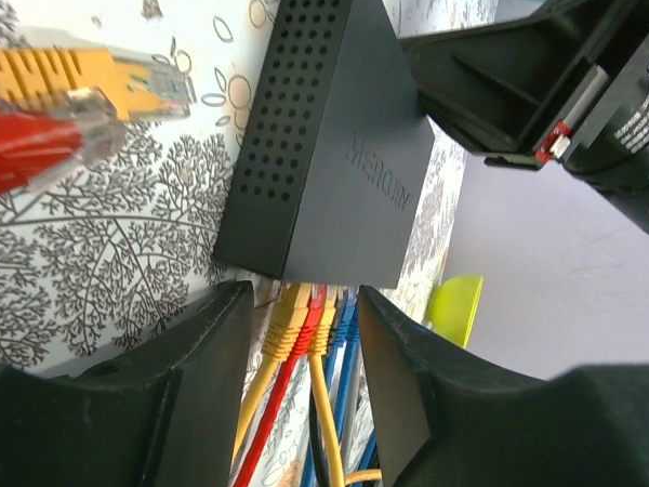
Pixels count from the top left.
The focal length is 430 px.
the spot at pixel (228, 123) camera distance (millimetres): 124
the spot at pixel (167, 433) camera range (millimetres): 62
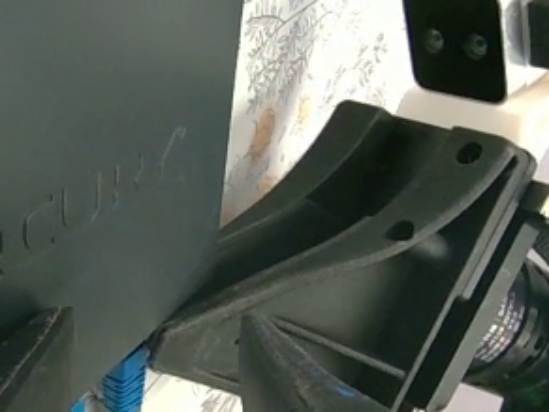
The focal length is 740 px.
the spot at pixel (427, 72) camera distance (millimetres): 278
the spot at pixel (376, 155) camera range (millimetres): 264
